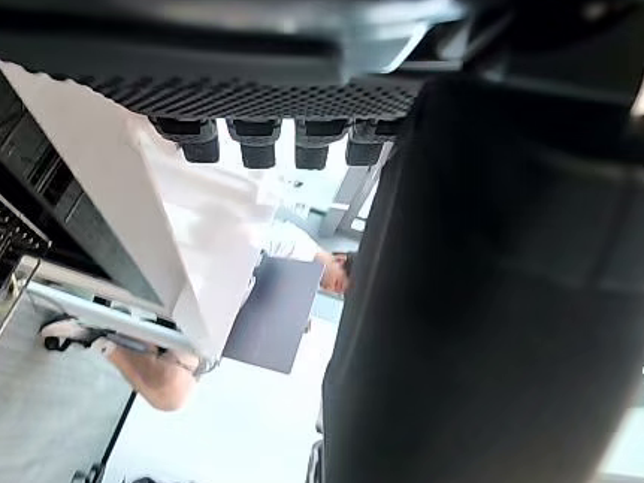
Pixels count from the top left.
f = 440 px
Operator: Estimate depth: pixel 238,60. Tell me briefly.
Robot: 5.3 centimeters, roughly.
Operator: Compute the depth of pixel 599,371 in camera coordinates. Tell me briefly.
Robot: It's 5.1 centimeters away.
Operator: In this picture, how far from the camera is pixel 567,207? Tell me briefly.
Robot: 4.5 centimeters, roughly.
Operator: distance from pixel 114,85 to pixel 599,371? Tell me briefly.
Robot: Close to 7.3 centimeters.
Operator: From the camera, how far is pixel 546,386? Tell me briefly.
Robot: About 5.1 centimeters from the camera.
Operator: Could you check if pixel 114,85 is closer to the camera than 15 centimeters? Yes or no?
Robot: Yes.
